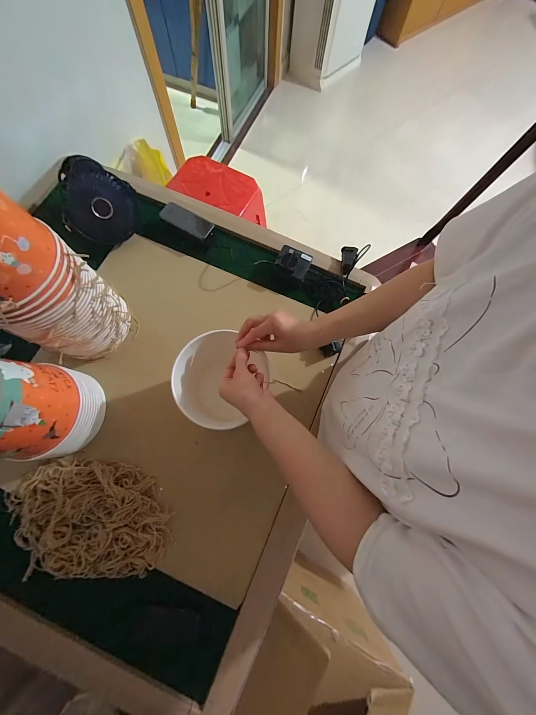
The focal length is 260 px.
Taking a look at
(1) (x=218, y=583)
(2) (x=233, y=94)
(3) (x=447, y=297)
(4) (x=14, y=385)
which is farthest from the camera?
(2) (x=233, y=94)

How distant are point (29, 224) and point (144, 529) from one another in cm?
50.3

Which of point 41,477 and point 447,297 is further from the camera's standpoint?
point 41,477

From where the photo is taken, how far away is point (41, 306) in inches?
15.20

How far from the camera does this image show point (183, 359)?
449 mm

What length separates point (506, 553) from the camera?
14.5 cm

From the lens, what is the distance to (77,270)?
0.411 metres

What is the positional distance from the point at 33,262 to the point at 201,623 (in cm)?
63.6

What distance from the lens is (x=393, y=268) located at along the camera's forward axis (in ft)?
3.467

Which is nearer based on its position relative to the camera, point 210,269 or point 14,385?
point 14,385

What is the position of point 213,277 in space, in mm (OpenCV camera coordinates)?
(-130, -191, 627)

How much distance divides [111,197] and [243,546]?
0.798 metres

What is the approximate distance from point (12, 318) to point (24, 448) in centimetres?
19.5

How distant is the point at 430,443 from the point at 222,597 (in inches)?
19.35

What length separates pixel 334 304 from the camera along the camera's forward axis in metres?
0.614

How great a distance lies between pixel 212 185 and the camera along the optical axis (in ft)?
3.023

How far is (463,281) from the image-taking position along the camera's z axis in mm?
249

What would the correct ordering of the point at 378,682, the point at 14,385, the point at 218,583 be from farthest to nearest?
1. the point at 378,682
2. the point at 218,583
3. the point at 14,385

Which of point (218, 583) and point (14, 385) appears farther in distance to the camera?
point (218, 583)

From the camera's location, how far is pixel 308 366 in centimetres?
58.4

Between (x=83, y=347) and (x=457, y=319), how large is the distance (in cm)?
59.5

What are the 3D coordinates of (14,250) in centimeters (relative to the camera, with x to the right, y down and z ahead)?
(-30.9, -12.9, 32.0)

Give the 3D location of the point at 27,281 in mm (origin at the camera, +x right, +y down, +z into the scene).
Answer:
(-315, -99, 345)
